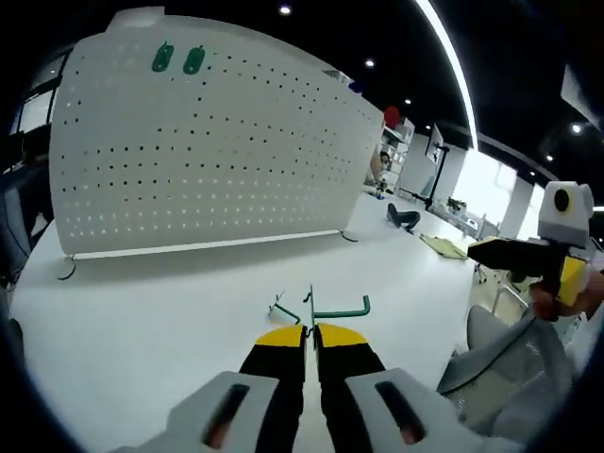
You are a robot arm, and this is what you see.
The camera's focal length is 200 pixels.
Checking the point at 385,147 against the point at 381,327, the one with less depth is the point at 381,327.
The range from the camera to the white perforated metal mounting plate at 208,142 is 257 millimetres.
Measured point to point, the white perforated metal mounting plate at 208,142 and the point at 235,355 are 294 millimetres apart.
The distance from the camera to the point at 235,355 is 181 millimetres.
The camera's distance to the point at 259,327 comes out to 228 millimetres.
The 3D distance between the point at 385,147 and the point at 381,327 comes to 4340 millimetres.
